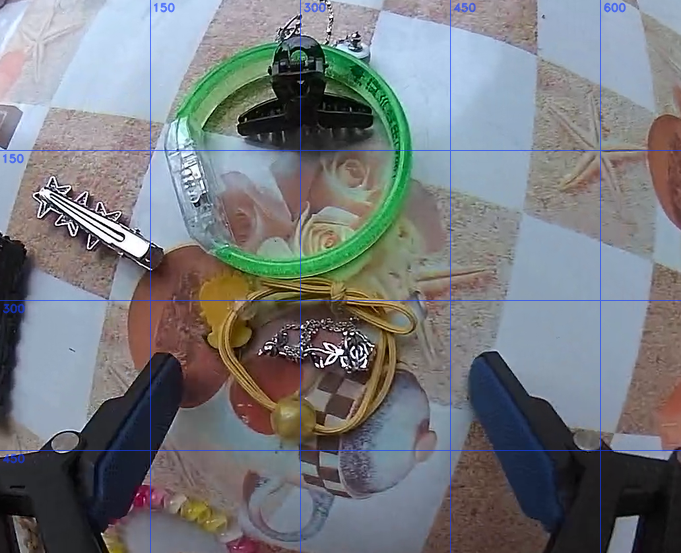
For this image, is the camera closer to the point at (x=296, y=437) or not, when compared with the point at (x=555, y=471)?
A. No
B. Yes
A
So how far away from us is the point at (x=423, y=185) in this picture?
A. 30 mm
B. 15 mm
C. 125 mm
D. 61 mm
C
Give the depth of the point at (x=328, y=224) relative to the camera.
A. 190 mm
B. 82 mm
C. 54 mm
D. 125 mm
D
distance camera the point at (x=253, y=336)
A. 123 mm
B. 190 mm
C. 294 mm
A
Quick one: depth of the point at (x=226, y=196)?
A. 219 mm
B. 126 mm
B
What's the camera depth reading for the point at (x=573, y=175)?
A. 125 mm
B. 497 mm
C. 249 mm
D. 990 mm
A
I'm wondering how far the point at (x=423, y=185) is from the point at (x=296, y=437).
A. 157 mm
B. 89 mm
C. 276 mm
B
